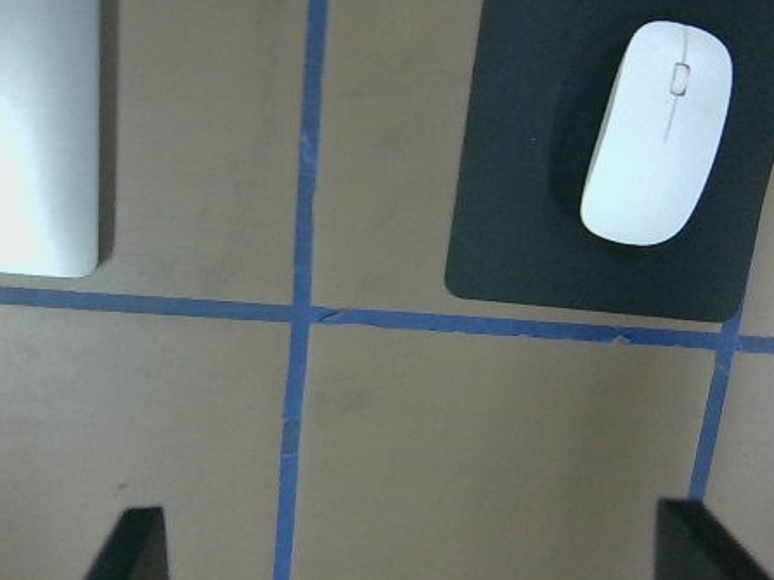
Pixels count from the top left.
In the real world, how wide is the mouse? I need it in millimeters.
61mm
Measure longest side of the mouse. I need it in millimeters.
113mm
